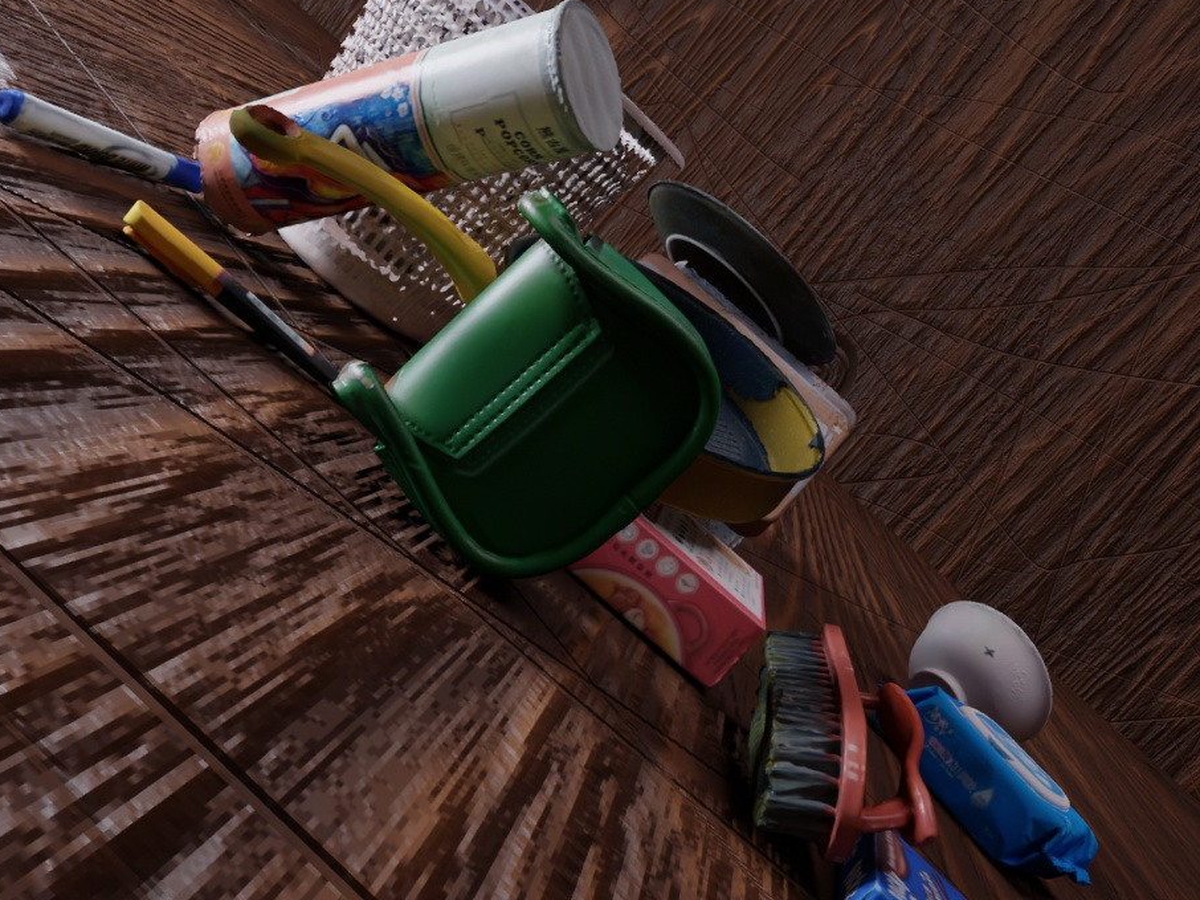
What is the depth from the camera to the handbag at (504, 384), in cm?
48.5
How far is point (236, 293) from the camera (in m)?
0.517
